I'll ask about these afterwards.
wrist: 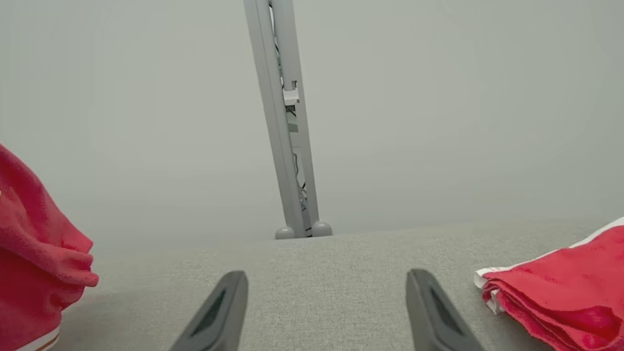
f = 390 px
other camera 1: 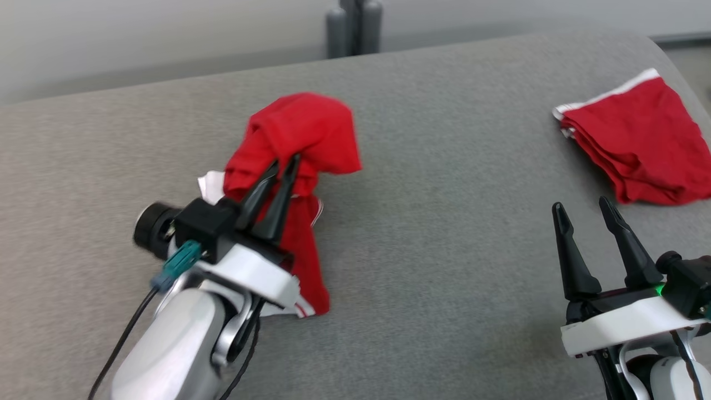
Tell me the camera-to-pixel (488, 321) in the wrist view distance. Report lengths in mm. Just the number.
287
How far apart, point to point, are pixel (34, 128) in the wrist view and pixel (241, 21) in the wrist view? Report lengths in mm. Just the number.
421
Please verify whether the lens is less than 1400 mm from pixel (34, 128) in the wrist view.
Yep.
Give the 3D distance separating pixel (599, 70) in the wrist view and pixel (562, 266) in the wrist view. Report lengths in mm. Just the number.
514
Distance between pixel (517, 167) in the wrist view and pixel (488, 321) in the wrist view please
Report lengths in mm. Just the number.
505
